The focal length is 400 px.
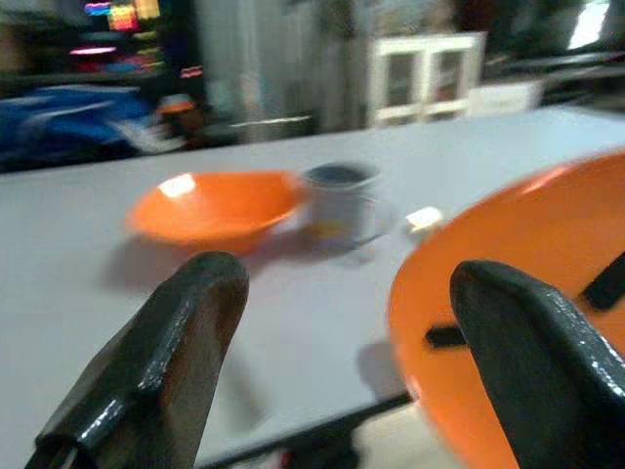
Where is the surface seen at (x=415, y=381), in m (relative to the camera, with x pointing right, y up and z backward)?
(0.059, -0.086, -0.235)

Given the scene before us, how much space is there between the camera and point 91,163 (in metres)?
0.837

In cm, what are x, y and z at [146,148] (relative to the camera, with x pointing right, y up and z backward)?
(-35.9, 18.7, -84.2)

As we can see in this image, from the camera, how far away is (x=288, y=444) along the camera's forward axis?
24.0 centimetres

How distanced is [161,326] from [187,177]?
0.454 m

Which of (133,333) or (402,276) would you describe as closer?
(133,333)

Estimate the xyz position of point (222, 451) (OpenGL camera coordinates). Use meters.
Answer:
(-0.054, -0.125, -0.230)

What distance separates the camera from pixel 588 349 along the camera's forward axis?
0.202 ft

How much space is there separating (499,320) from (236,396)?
0.221m

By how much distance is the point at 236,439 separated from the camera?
0.773 feet

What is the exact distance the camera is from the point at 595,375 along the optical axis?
2.29 inches

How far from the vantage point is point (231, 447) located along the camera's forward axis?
0.761 feet

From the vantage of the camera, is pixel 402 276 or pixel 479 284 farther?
pixel 402 276

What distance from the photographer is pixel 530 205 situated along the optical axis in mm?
232

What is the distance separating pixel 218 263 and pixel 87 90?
0.921 meters

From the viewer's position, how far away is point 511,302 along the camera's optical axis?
0.076 m

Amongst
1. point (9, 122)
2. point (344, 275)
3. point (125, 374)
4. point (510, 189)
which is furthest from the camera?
point (9, 122)

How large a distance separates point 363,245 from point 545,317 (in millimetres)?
365

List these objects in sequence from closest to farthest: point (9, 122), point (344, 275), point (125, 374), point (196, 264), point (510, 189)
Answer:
point (125, 374)
point (196, 264)
point (510, 189)
point (344, 275)
point (9, 122)

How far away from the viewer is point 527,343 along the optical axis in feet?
0.232

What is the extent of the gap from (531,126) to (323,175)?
68.4 centimetres

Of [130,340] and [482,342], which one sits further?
[482,342]

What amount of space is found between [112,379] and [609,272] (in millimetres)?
237
